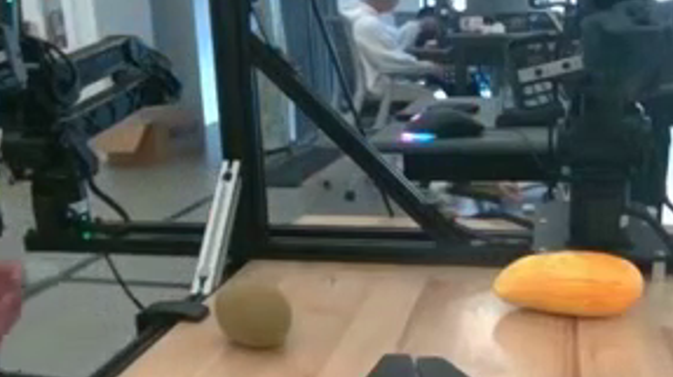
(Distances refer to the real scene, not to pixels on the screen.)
dist the point at (575,172) to the point at (510,174):
0.413 metres.
camera-to-point at (474,258) distance:
0.766 metres.
the point at (542,333) / the point at (568,165) distance:
0.194 metres.
depth of the point at (165,333):
0.634 metres.
